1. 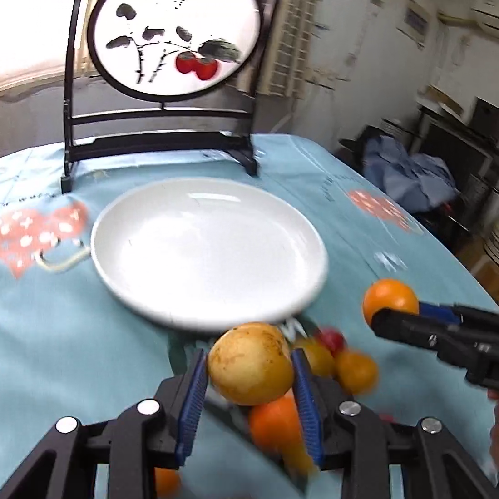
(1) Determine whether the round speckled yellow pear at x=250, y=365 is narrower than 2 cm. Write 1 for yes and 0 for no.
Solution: 0
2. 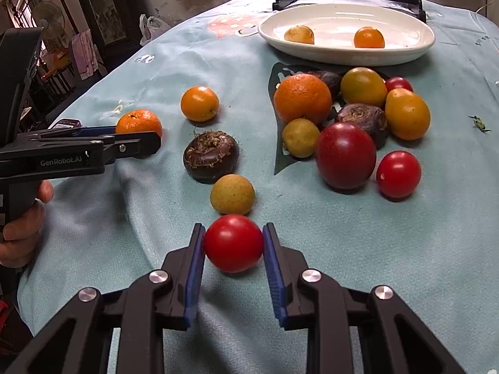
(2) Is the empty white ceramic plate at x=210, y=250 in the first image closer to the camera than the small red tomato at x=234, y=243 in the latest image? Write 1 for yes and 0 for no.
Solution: 0
